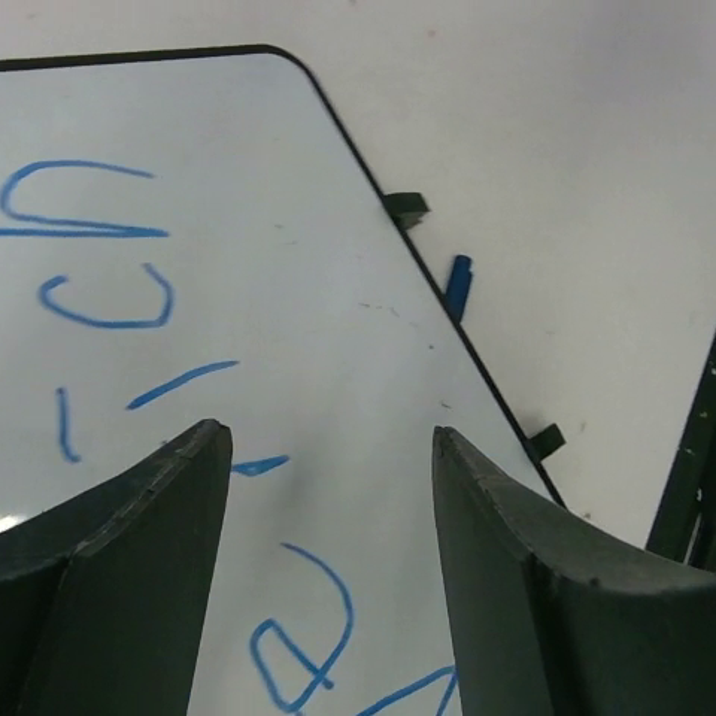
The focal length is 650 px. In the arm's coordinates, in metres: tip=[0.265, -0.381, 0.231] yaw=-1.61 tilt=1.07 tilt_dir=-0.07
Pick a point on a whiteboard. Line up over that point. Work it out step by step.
Whiteboard: at (60, 260)
Going straight down, the gripper lands at: (322, 460)
Gap right in the image: about -0.107 m
Gap up in the image: about 0.078 m
Image right, in the arm's axes = (cos(yaw), sin(yaw)) = (cos(-1.61), sin(-1.61)) = (-0.039, -0.999)
Image up, in the arm's axes = (-sin(yaw), cos(yaw)) = (0.999, -0.039)
Move = gap right * image right + gap up * image up = -0.107 * (-0.039, -0.999) + 0.078 * (0.999, -0.039) = (0.082, 0.104) m
New position = tip + move = (0.265, -0.381) + (0.082, 0.104) = (0.347, -0.277) m
Length of the move = sqrt(0.082^2 + 0.104^2) = 0.132 m
Lined up before the move (within 0.02 m)? 0.132 >= 0.02, so no
